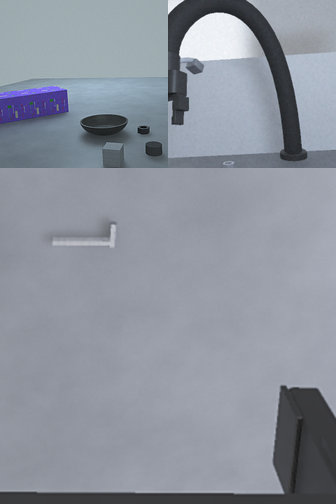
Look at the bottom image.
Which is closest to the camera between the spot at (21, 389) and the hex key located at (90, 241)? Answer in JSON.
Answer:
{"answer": "hex key located at (90, 241)"}
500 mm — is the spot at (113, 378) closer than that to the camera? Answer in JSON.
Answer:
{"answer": true}
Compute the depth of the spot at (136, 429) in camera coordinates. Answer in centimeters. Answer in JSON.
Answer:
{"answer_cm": 41.1}
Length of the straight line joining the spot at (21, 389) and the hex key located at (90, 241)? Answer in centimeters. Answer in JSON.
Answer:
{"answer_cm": 10.6}
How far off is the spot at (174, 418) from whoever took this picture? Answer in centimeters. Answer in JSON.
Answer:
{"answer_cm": 41.2}
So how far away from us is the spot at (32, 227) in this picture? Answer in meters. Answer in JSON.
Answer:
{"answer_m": 0.317}
